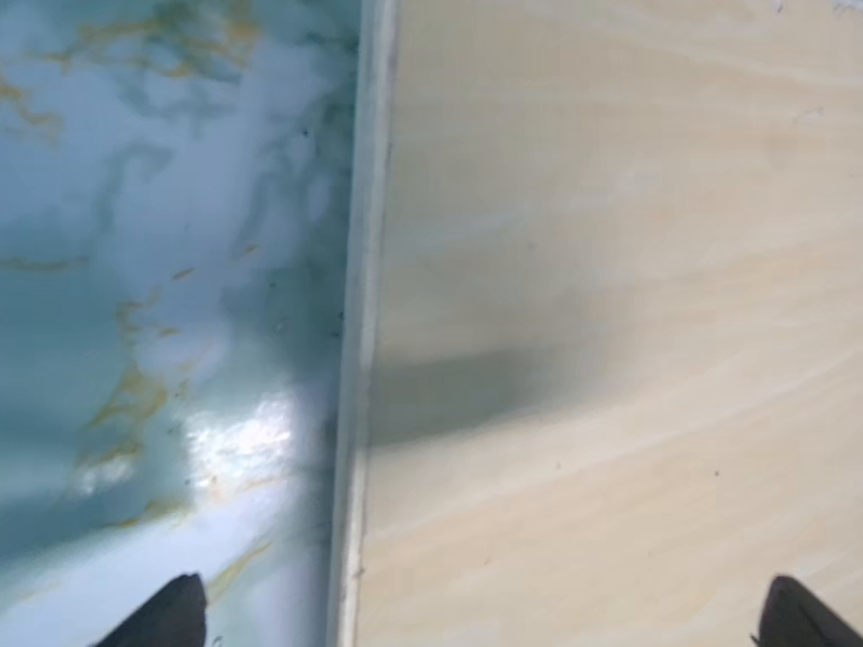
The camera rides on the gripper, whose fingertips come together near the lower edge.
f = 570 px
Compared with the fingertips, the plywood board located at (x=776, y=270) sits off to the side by 7.8 cm to the right.
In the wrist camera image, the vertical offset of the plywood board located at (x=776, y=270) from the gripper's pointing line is 2.5 cm up.
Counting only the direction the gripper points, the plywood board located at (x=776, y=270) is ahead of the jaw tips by 7.0 cm.
